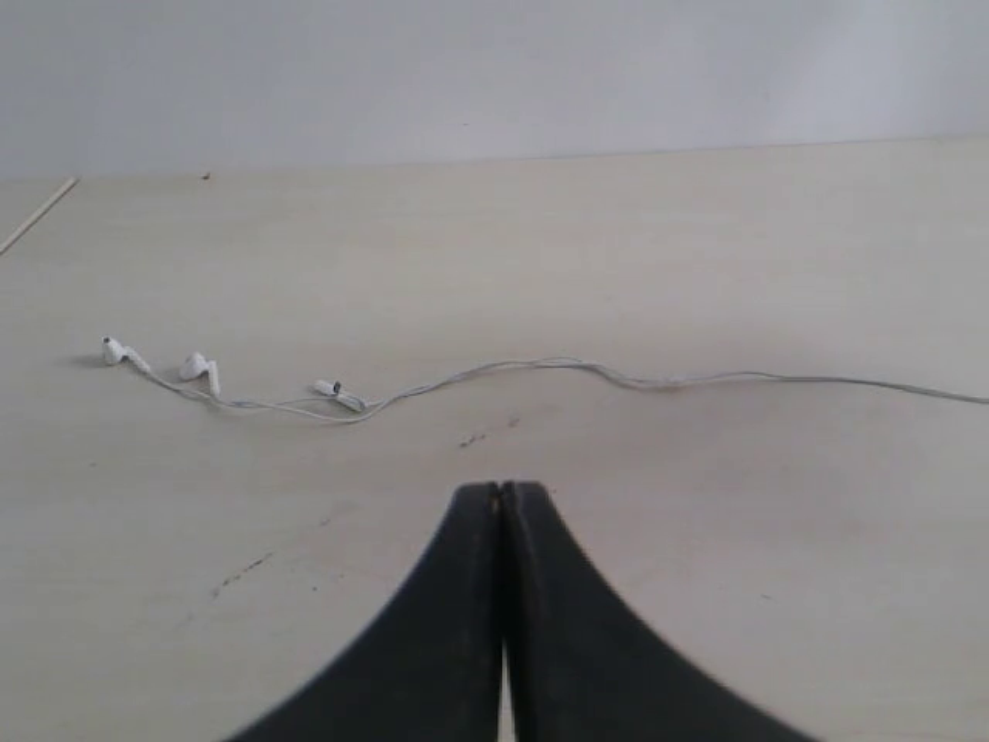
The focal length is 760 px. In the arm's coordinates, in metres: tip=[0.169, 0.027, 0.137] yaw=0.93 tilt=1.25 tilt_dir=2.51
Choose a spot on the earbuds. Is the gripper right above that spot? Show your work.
Earbuds: pixel (200, 365)
Going straight down, the gripper lands: below the picture
Offset right in the picture ≈ -0.180 m
Offset up in the picture ≈ 0.267 m
Picture right, in the arm's axes = (cos(yaw), sin(yaw)) = (cos(0.93), sin(0.93)) = (0.598, 0.802)
Picture up, in the arm's axes = (-sin(yaw), cos(yaw)) = (-0.802, 0.598)
Move = offset right × picture right + offset up × picture up = -0.180 × (0.598, 0.802) + 0.267 × (-0.802, 0.598) = (-0.322, 0.015) m
Target = tip + move = (0.169, 0.027) + (-0.322, 0.015) = (-0.153, 0.042) m
Distance to move = √((-0.322)² + 0.015²) = 0.322 m
Lined up (within 0.02 m)? 0.322 ≥ 0.02, so no
